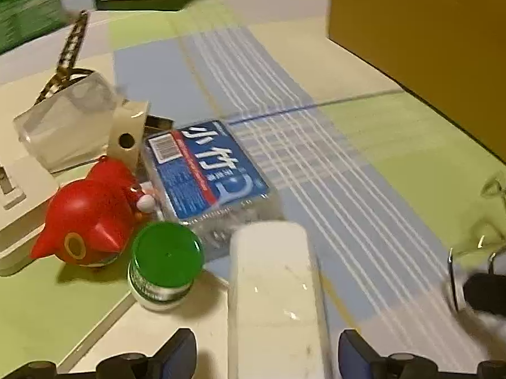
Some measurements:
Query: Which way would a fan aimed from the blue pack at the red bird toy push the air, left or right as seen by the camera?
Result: left
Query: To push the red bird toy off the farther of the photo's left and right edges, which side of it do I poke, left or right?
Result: left
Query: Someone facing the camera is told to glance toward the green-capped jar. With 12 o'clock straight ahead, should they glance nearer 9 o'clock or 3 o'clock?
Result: 3 o'clock
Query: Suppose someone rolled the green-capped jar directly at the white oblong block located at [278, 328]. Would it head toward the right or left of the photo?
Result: right
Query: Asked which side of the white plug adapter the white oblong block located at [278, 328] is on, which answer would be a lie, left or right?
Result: left
